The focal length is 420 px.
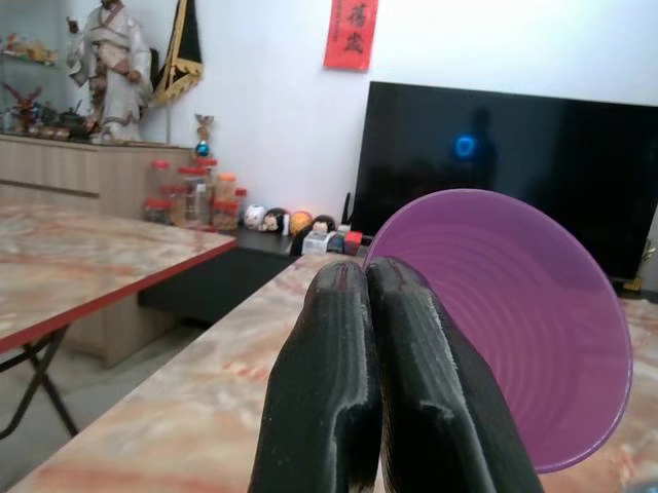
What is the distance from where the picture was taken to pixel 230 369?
0.456m

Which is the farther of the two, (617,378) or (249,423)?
(249,423)

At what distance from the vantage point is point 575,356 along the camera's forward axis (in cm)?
12.2

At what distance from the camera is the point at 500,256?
14.4cm

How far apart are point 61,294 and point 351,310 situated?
0.675 metres

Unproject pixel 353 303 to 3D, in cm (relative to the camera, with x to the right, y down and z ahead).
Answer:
(0.4, 1.0, 7.3)

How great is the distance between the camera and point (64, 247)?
855mm

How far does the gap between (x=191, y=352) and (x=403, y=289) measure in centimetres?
45.2

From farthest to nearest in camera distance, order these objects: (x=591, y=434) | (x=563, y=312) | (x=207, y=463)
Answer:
(x=207, y=463) → (x=563, y=312) → (x=591, y=434)

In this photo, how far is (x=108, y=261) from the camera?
2.622 ft

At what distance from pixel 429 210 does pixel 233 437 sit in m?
0.296

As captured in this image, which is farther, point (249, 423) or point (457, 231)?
point (249, 423)

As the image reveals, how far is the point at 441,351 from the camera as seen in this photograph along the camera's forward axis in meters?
0.064

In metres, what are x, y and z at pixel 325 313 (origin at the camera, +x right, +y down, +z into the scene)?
(-0.001, 0.011, 0.070)

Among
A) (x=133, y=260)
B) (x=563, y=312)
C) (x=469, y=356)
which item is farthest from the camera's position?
(x=133, y=260)

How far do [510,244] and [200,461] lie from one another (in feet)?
0.961

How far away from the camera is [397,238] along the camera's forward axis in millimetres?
138

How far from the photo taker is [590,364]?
11.8 cm

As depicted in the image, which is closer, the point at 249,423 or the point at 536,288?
the point at 536,288

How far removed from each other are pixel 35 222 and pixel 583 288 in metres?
1.168

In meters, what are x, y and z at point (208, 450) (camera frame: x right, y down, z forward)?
(-0.098, 0.162, 0.333)

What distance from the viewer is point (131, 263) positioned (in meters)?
0.808

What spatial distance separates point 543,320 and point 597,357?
0.019 meters
